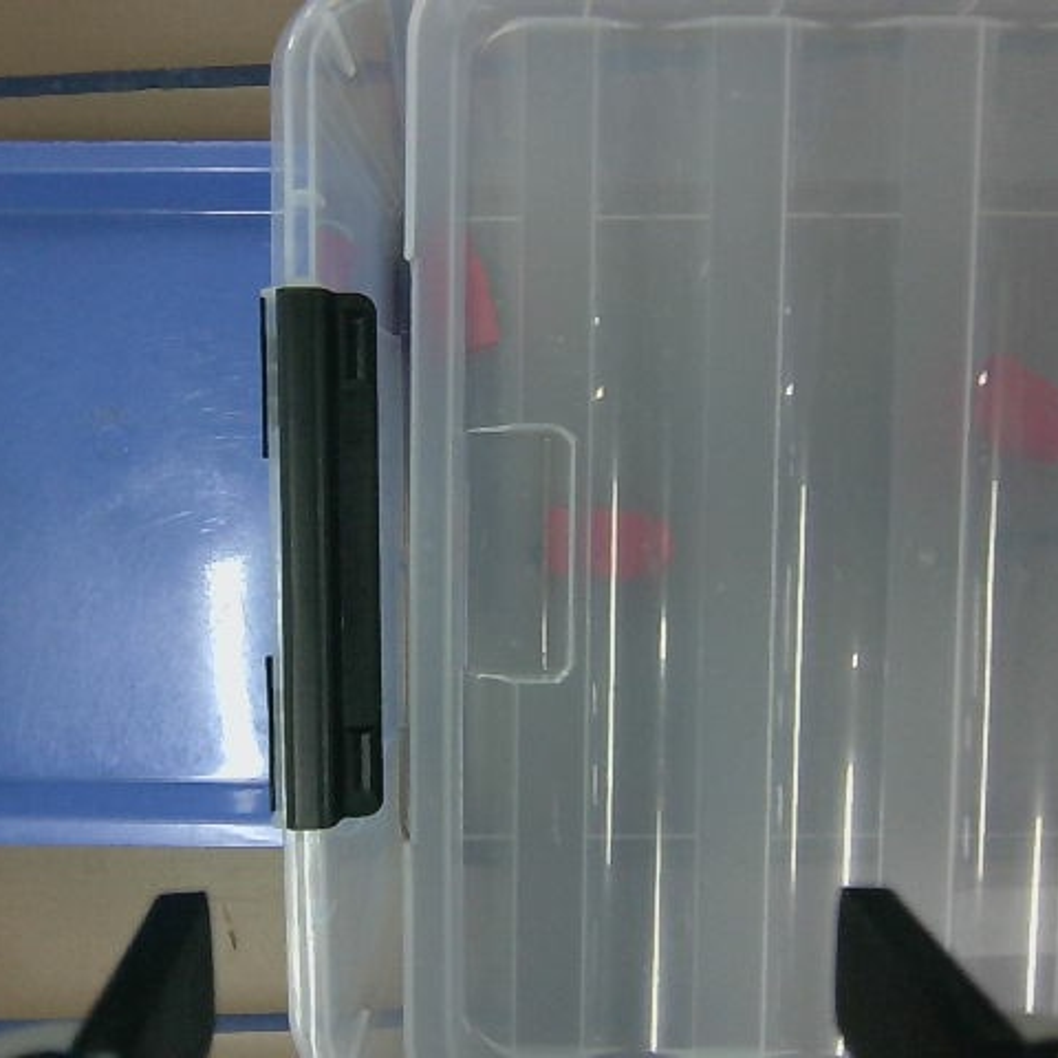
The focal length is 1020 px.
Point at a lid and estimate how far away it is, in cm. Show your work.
Location: (45, 474)
Edges: (39, 146), (49, 840)
Size in the image = sqrt((49 - 39)^2 + (840 - 146)^2) = 694 px
True size ≈ 33.4 cm
Distance = focal length * true size / size in the image = 1020 * 33.4 / 694 = 49.1 cm
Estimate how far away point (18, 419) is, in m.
0.509
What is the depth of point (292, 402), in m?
0.332
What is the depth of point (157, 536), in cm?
51.1
